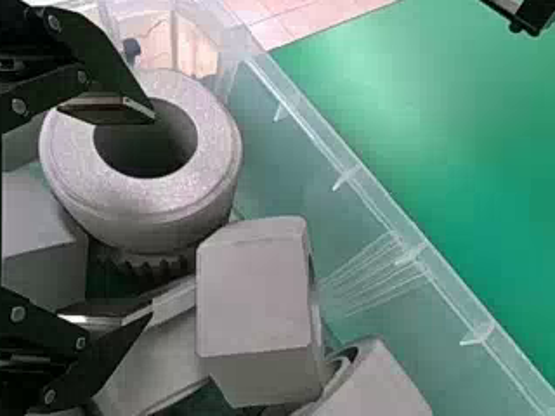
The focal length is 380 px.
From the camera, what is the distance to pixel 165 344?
0.607 ft

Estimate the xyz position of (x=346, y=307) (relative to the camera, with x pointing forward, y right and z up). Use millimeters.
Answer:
(241, 45, -65)

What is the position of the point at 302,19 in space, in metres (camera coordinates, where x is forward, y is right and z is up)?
(1.546, 0.107, 0.778)

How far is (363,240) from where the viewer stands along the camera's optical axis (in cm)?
19.3

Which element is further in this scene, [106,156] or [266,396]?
[106,156]

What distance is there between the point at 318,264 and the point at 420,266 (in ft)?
0.274

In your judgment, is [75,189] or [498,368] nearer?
[498,368]

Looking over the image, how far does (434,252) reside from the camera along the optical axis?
168 mm

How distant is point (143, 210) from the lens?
18.5 cm

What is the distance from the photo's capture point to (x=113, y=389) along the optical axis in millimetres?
176

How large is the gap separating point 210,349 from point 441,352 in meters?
0.117

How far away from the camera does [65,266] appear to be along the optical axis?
0.204 m

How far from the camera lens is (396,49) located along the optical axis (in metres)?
0.428

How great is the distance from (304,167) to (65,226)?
126 mm

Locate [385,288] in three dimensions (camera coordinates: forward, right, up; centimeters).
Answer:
(19.8, 5.9, -4.4)

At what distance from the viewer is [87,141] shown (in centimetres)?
19.0

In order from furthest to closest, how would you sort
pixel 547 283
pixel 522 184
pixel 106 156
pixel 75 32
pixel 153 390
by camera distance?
pixel 522 184 > pixel 547 283 > pixel 106 156 > pixel 153 390 > pixel 75 32

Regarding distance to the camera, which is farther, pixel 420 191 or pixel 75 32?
pixel 420 191

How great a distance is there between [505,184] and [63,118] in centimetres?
40.5

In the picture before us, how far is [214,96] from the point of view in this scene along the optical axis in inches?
8.53

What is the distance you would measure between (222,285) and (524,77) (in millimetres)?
469

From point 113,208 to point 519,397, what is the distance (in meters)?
0.206

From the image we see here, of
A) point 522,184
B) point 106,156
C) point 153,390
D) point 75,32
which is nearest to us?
point 75,32
